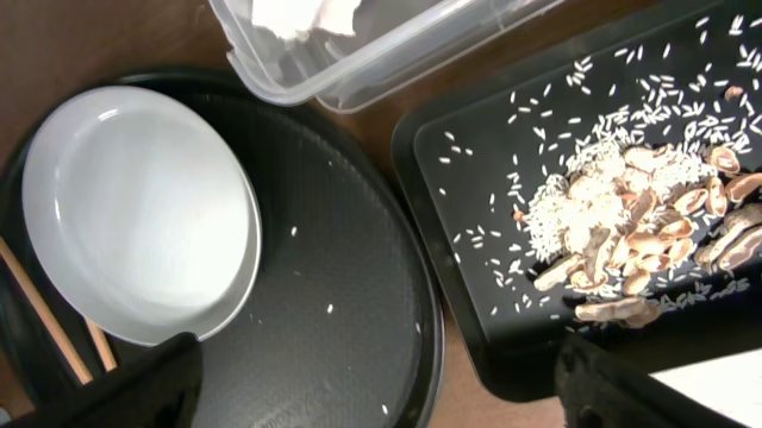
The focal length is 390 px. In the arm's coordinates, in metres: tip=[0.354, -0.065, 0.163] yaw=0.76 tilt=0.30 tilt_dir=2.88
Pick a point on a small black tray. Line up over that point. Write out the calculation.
Small black tray: pixel (710, 331)
Where the gripper would land: (418, 224)
Offset right in the image ≈ 0.175 m
Offset up in the image ≈ -0.056 m
Image right, in the arm's axes = (cos(yaw), sin(yaw)) = (cos(0.76), sin(0.76)) = (0.725, 0.689)
Image up, in the arm's axes = (-sin(yaw), cos(yaw)) = (-0.689, 0.725)
Move = offset right × image right + offset up × image up = 0.175 × (0.725, 0.689) + (-0.056) × (-0.689, 0.725) = (0.165, 0.080) m
Goal = tip + move = (0.354, -0.065) + (0.165, 0.080) = (0.519, 0.015) m
Length of the move = √(0.165² + 0.080²) = 0.183 m
Lined up already (within 0.02 m)? 0.183 ≥ 0.02, so no
